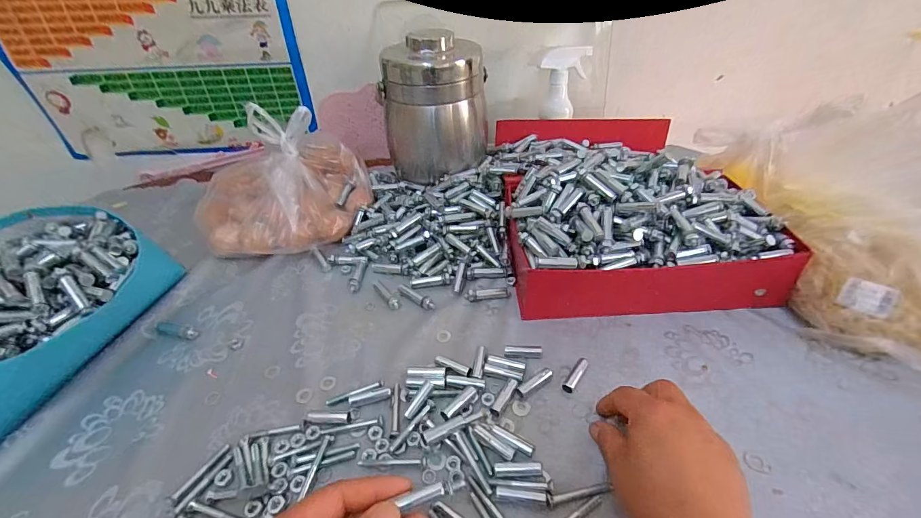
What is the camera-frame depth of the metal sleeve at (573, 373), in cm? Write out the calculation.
Edge pixels: (585, 358), (565, 392)
Real size across the line of sight ≈ 3.9 cm
Size in pixels = √((585 − 565)² + (392 − 358)²) = 39 px
Focal length ≈ 410 px
Depth = focal length × real size / size in pixels = 410 × 3.9 / 39 = 41.0 cm
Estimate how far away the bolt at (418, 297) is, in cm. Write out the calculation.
Edge pixels: (398, 286), (434, 308)
Real size across the line of sight ≈ 5.2 cm
Size in pixels = √((434 − 398)² + (308 − 286)²) = 42 px
Depth = focal length × real size / size in pixels = 410 × 5.2 / 42 = 50.8 cm
